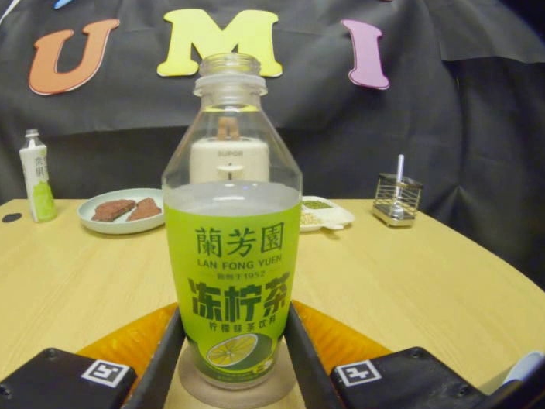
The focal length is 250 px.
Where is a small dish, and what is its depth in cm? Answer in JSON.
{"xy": [118, 227], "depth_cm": 34.6}
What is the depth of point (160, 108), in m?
0.55
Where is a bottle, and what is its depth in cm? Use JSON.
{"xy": [232, 178], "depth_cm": 9.2}
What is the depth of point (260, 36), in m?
0.51
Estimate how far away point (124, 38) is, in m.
0.47
